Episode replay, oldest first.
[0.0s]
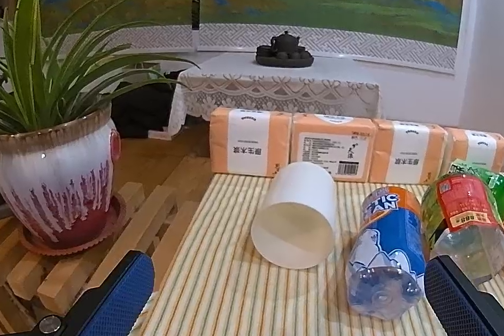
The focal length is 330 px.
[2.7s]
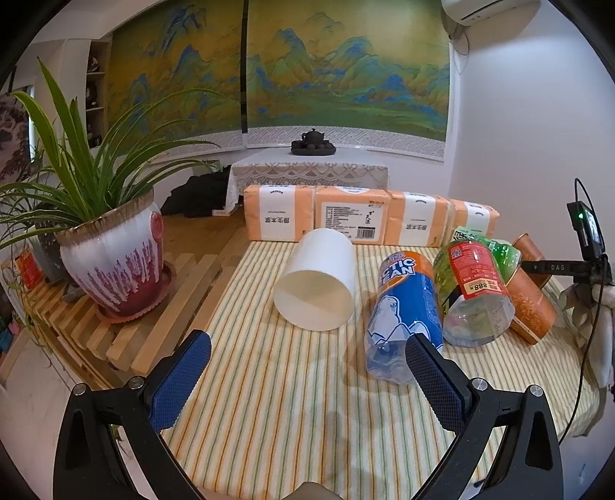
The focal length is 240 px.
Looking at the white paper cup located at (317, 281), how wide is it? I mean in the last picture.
about 7.1 cm
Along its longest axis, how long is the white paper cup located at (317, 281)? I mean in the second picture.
about 10.9 cm
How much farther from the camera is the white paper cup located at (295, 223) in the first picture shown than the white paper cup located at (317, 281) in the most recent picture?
8.0 cm
